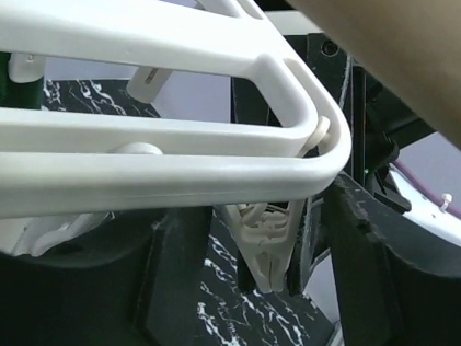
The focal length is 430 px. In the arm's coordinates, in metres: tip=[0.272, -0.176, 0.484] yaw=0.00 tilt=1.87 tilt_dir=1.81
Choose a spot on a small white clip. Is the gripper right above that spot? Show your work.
Small white clip: at (263, 227)
Where the gripper would land: below the image
Error right in the image ≈ 0.004 m
Error up in the image ≈ -0.017 m, after correcting for the viewing angle (in raw pixels, the point is above the landing spot)
Image right, in the arm's axes = (cos(yaw), sin(yaw)) = (cos(0.00), sin(0.00)) = (1.000, 0.000)
Image up, in the arm's axes = (-sin(yaw), cos(yaw)) = (0.000, 1.000)
Move = error right · image right + error up · image up = 0.004 · (1.000, 0.000) + (-0.017) · (0.000, 1.000) = (0.004, -0.017) m
Goal = tip + move = (0.272, -0.176) + (0.004, -0.017) = (0.276, -0.193) m
Distance to move = √(0.004² + (-0.017)²) = 0.017 m
Lined up (within 0.02 m)? 0.017 < 0.02, so yes
